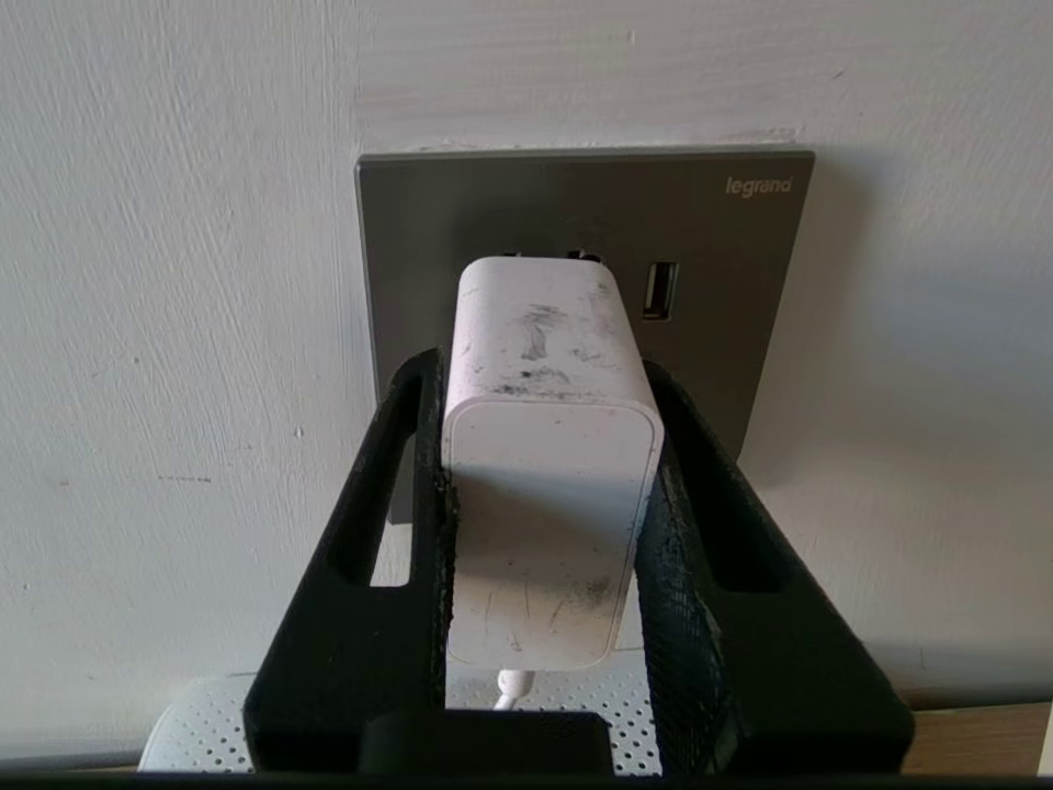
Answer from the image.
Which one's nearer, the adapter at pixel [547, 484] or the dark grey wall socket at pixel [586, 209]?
The adapter

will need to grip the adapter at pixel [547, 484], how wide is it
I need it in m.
0.029 m

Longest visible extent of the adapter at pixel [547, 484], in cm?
7.0 cm

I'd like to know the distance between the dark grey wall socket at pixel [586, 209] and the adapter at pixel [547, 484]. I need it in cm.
6.5 cm

